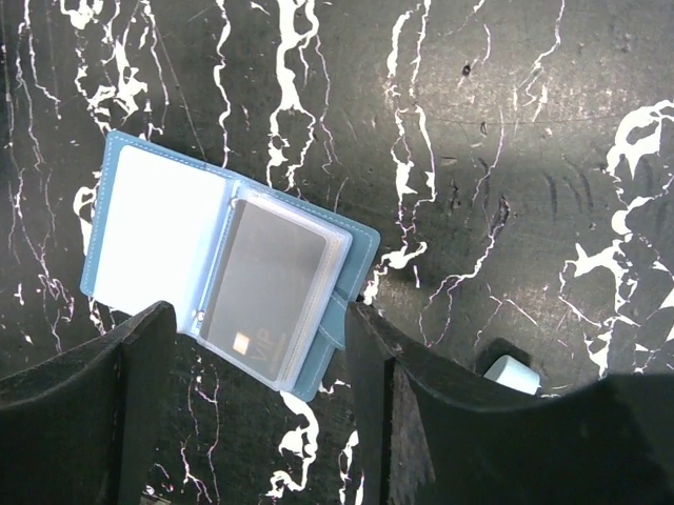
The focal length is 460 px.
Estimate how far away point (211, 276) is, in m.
0.250
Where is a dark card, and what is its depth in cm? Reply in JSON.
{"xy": [269, 265], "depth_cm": 23.3}
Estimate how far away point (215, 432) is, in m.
0.291
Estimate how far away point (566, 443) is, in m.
0.040
